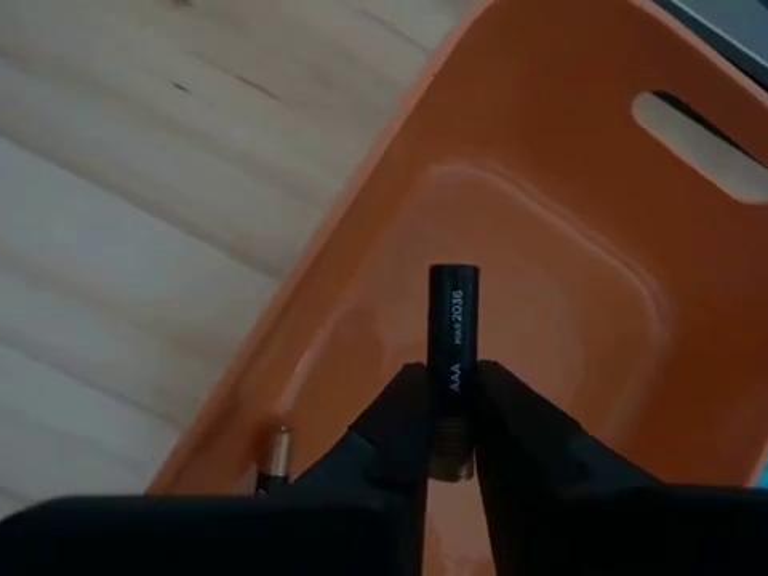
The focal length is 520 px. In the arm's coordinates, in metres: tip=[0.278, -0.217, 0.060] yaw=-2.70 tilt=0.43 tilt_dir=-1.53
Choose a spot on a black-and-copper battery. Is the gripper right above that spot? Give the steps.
Black-and-copper battery: pixel (453, 304)
Where the gripper would land: (383, 352)
Gap right in the picture ≈ 0.001 m
Gap up in the picture ≈ 0.015 m
Picture right, in the arm's axes = (cos(yaw), sin(yaw)) = (cos(-2.70), sin(-2.70)) = (-0.904, -0.427)
Picture up, in the arm's axes = (-sin(yaw), cos(yaw)) = (0.427, -0.904)
Move = gap right * picture right + gap up * picture up = 0.001 * (-0.904, -0.427) + 0.015 * (0.427, -0.904) = (0.006, -0.014) m
Goal = tip + move = (0.278, -0.217) + (0.006, -0.014) = (0.284, -0.231) m
Length of the move = sqrt(0.006^2 + (-0.014)^2) = 0.015 m
Lined up (within 0.02 m)? 0.015 < 0.02, so yes
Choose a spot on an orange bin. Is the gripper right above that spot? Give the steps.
Orange bin: pixel (684, 303)
Where the gripper would land: (383, 352)
Gap right in the picture ≈ 0.109 m
Gap up in the picture ≈ 0.017 m
Picture right, in the arm's axes = (cos(yaw), sin(yaw)) = (cos(-2.70), sin(-2.70)) = (-0.904, -0.427)
Picture up, in the arm's axes = (-sin(yaw), cos(yaw)) = (0.427, -0.904)
Move = gap right * picture right + gap up * picture up = 0.109 * (-0.904, -0.427) + 0.017 * (0.427, -0.904) = (-0.091, -0.062) m
Goal = tip + move = (0.278, -0.217) + (-0.091, -0.062) = (0.187, -0.279) m
Length of the move = sqrt((-0.091)^2 + (-0.062)^2) = 0.110 m
Lined up (within 0.02 m)? 0.110 >= 0.02, so no
